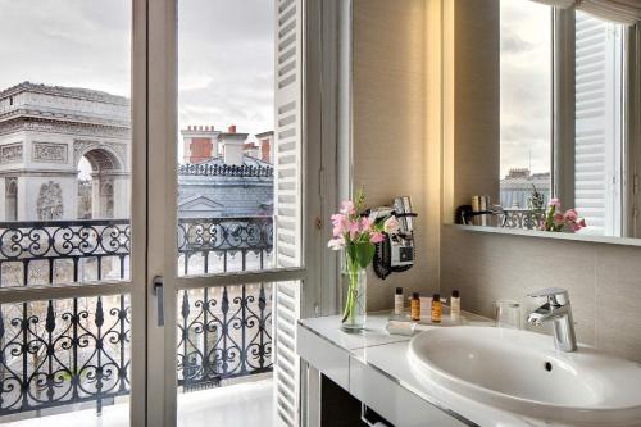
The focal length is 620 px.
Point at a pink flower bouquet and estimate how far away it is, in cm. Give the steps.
Pixel: (358, 251)
Edge pixels: (351, 328), (362, 191)
Span in pixels = √((362 − 351)² + (328 − 191)²) = 137 px
Real span ≈ 37.4 cm
Distance from the camera = focal length × real span / span in pixels = 620 × 37.4 / 137 = 169.3 cm
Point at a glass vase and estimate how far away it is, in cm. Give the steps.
Pixel: (354, 298)
Edge pixels: (354, 263), (354, 331)
Span in pixels = 331 − 263 = 68 px
Real span ≈ 18.5 cm
Distance from the camera = focal length × real span / span in pixels = 620 × 18.5 / 68 = 168.7 cm
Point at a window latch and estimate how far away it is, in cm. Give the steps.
Pixel: (159, 298)
Edge pixels: (157, 276), (162, 325)
Span in pixels = √((162 − 157)² + (325 − 276)²) = 49 px
Real span ≈ 13.7 cm
Distance from the camera = focal length × real span / span in pixels = 620 × 13.7 / 49 = 173.3 cm
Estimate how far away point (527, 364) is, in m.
1.460
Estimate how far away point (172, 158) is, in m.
1.743
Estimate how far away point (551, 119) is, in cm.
161.7
